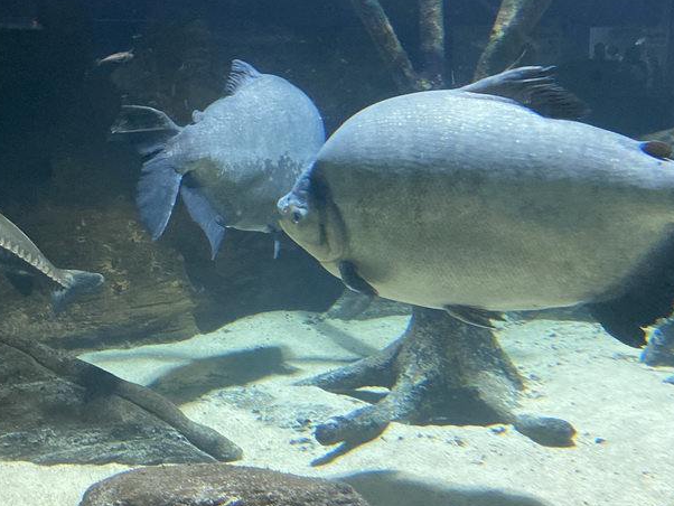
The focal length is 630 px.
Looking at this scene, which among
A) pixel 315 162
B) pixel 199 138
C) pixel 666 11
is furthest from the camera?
pixel 666 11

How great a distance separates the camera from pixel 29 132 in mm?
4994

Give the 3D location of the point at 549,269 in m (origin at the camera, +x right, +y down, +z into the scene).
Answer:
(0.69, 0.05, 2.09)

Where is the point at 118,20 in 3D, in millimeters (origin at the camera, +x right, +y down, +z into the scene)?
(-1853, -1961, 5253)

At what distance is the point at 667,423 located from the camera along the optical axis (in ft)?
11.4

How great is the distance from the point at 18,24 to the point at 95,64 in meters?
0.65

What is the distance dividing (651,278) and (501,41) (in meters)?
3.40

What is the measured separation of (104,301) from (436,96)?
3.82 metres

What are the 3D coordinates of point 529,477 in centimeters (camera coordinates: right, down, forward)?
(88, 104, 294)

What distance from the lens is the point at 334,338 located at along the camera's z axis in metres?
5.59

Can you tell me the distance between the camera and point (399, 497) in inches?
108

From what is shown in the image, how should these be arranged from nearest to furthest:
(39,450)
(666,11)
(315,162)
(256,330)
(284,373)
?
(315,162), (39,450), (284,373), (256,330), (666,11)

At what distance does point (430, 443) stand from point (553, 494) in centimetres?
73

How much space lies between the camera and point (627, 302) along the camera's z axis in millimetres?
2072

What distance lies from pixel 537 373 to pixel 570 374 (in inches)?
8.4

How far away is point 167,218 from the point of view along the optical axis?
11.7ft

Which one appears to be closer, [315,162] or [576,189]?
[576,189]

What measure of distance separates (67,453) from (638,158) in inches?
106

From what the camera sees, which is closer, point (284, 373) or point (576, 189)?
point (576, 189)

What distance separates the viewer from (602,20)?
7.67 metres

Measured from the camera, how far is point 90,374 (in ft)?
9.97

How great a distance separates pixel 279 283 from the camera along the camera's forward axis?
6145 millimetres

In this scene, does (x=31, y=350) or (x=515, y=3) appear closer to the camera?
(x=31, y=350)
